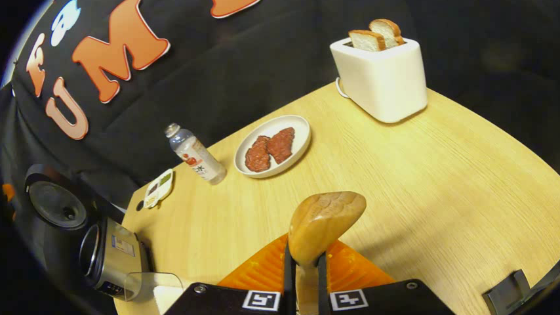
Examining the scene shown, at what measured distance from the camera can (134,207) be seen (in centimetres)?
73.7

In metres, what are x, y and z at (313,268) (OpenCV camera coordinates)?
(0.018, 0.076, 0.109)

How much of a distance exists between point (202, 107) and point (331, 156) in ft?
1.62

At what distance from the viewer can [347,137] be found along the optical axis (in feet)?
1.35

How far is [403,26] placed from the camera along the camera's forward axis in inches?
19.76

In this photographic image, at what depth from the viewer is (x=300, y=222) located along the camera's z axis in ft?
0.33

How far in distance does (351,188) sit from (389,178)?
64 mm

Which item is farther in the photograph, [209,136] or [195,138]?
[209,136]

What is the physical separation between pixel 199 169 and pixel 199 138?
0.30 meters

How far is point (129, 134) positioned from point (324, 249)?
0.88 metres

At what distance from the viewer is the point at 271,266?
101mm

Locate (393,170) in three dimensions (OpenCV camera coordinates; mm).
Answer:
(178, 26, 297)

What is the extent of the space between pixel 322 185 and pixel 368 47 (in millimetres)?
301

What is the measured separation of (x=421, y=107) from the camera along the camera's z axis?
1.094 feet

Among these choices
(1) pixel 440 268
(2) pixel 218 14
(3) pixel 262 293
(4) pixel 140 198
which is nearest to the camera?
(3) pixel 262 293

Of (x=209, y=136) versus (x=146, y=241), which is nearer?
(x=146, y=241)

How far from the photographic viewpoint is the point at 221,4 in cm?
43.9

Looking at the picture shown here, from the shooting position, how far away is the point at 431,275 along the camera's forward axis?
0.15m

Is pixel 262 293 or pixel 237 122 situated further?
pixel 237 122

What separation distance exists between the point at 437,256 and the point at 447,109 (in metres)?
0.32

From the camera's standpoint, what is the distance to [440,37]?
0.43 meters

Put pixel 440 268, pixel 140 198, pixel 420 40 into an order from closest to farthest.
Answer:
pixel 440 268 < pixel 420 40 < pixel 140 198

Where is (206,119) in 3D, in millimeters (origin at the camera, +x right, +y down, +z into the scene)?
(-262, -146, 703)
